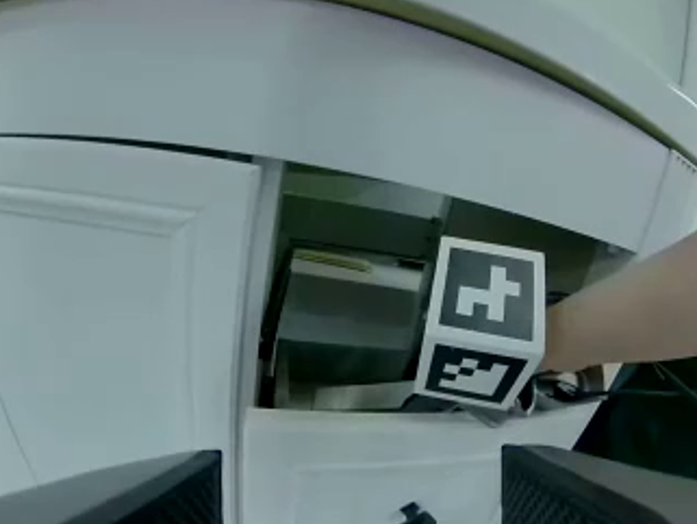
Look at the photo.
the box @ (483,333) width estimate:
0.06 m
dist the white drawer @ (328,481) to the box @ (483,333):
0.15 m
the box @ (483,333) observed depth:
0.16 m
